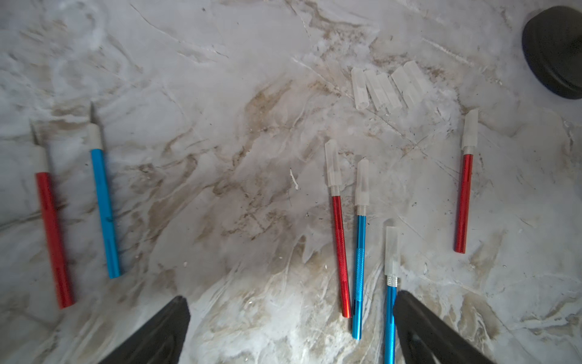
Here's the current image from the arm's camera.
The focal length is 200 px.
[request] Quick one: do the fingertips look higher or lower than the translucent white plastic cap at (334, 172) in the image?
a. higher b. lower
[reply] b
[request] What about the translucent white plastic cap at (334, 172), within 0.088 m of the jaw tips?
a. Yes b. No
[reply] b
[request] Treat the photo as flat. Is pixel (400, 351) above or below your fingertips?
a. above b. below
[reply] b
